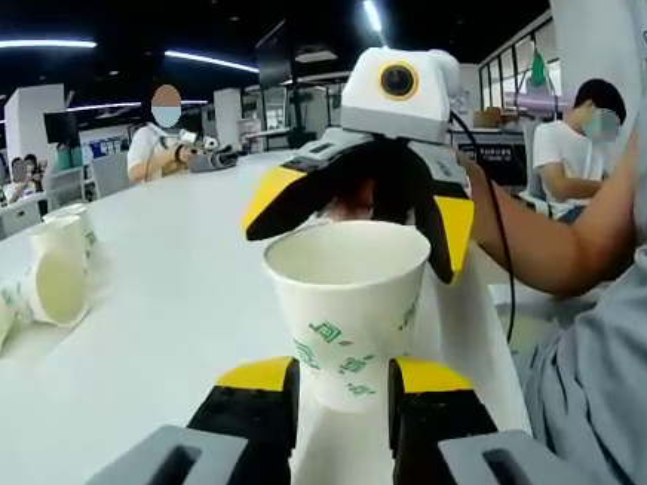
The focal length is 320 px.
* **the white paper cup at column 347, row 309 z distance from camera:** 11.7 centimeters.
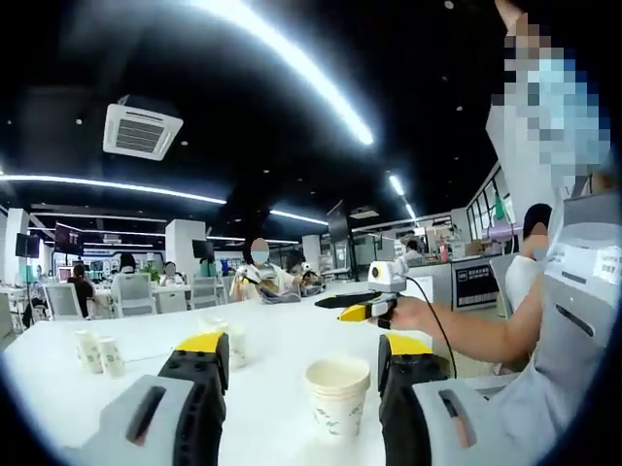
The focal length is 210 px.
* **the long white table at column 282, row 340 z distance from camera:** 55.9 centimeters.
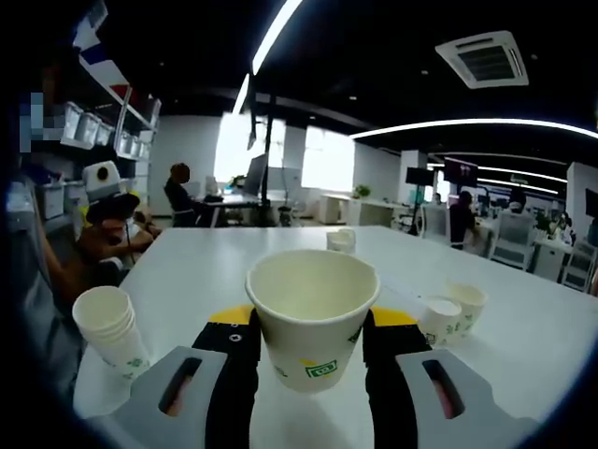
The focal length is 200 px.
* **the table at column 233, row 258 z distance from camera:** 50.3 centimeters.
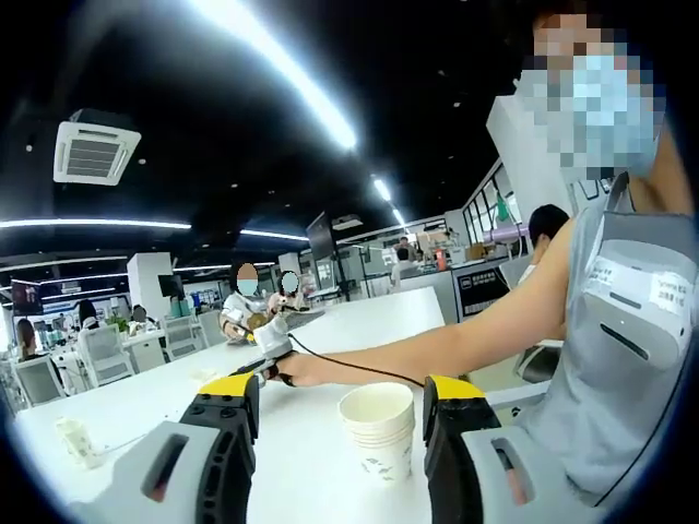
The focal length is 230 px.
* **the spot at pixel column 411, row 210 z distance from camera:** 584.8 centimeters.
